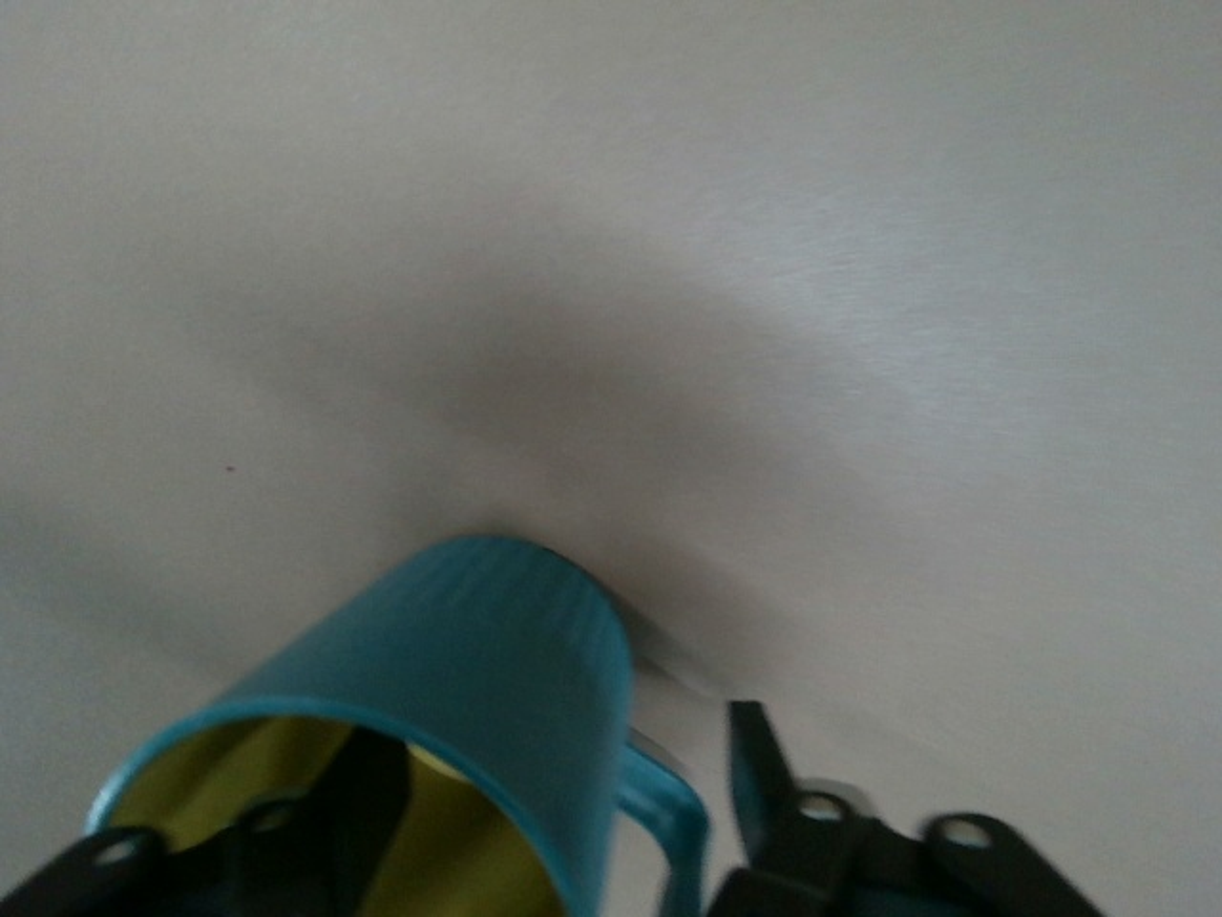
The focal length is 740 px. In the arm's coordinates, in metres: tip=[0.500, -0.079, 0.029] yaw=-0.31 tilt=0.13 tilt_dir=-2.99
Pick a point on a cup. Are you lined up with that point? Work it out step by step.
Cup: at (480, 660)
Spot straight below the gripper: (586, 671)
Error right in the image: about -0.009 m
Error up in the image: about 0.030 m
Image right, in the arm's axes = (cos(yaw), sin(yaw)) = (cos(-0.31), sin(-0.31)) = (0.952, -0.305)
Image up, in the arm's axes = (-sin(yaw), cos(yaw)) = (0.305, 0.952)
Move = error right * image right + error up * image up = -0.009 * (0.952, -0.305) + 0.030 * (0.305, 0.952) = (0.001, 0.031) m
New position = tip + move = (0.500, -0.079) + (0.001, 0.031) = (0.501, -0.048) m
Distance to move = sqrt(0.001^2 + 0.031^2) = 0.031 m
Lined up (within 0.02 m)? 0.031 >= 0.02, so no
